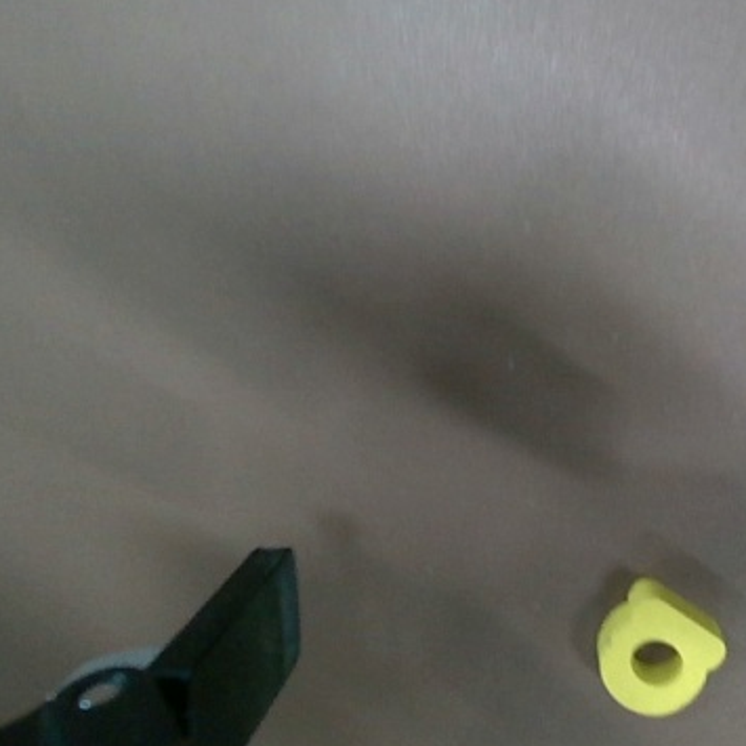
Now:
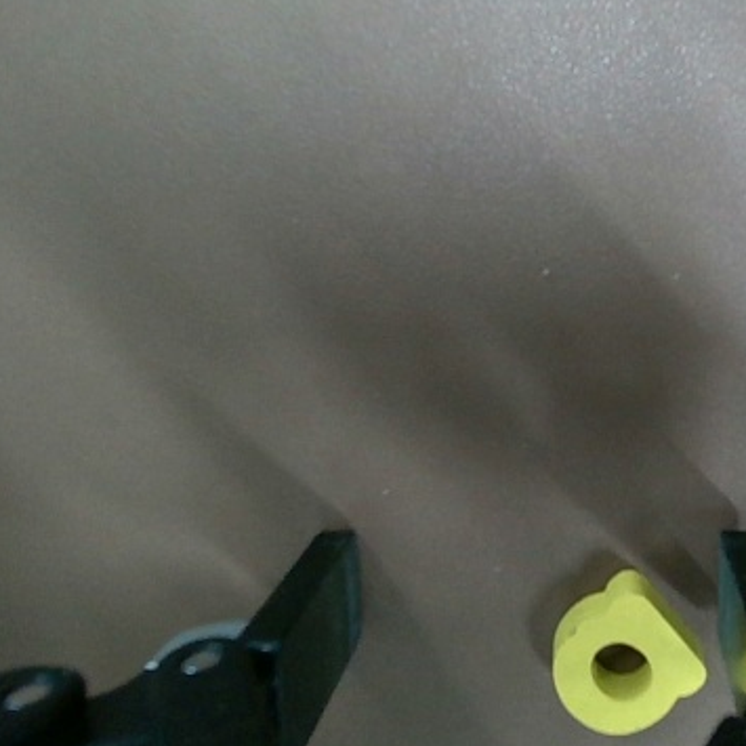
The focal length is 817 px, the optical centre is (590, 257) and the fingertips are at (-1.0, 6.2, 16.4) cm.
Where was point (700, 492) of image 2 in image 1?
[703, 494]
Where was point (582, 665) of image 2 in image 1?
[623, 664]
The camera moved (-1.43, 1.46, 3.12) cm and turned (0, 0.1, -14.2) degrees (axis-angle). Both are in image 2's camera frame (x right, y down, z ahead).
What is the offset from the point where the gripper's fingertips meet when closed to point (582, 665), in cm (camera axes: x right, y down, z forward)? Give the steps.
Match in image 1: (623, 664)
Lens distortion: small
Without the rotation = (623, 664) rotated by (0, -0.1, 14.2) degrees = (521, 659)
Disparity in x = 521 − 582 = -61 px
Pixels from centre = 521 − 590 = -69 px
Depth = (focal length × move right − pixels from centre × move ahead) / disparity = (817 × (-1.43) − (-69) × 3.12) / (-61) = (-1168.31 − (-215.28)) / (-61) = -953.03 / (-61) = 15.6 cm
Right of the camera = (x − centre x) × depth / focal length = (582 − 590) × 15.6 / 817 = -0.2 cm
Down from the camera = (y − centre y) × depth / focal length = (665 − 257) × 15.6 / 817 = 7.8 cm
From the fingertips = (right, down, depth) − fingertips = (-0.2, 7.8, 15.6) − (-1.0, 6.2, 16.4) = (0.8, 1.6, -0.8) cm
Between the fingers? maybe
